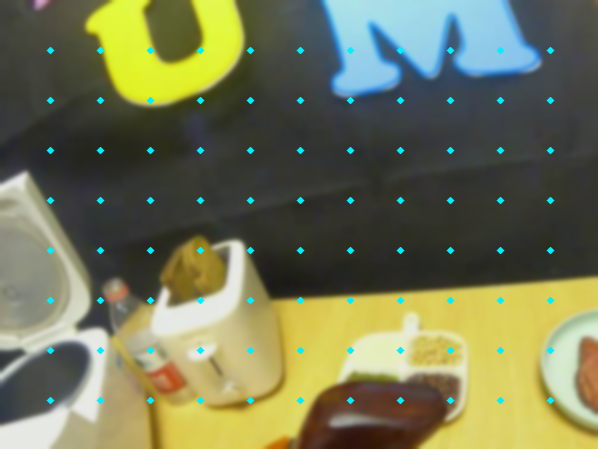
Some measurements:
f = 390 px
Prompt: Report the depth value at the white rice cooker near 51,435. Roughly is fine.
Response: 9in

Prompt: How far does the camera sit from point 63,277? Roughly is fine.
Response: 17in

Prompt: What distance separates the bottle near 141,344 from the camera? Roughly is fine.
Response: 17in

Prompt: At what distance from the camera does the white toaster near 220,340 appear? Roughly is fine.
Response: 16in

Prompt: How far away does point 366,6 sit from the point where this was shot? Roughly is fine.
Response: 20in

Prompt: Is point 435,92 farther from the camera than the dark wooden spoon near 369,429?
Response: yes

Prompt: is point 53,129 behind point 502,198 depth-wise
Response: yes

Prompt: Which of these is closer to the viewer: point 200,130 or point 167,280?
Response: point 167,280

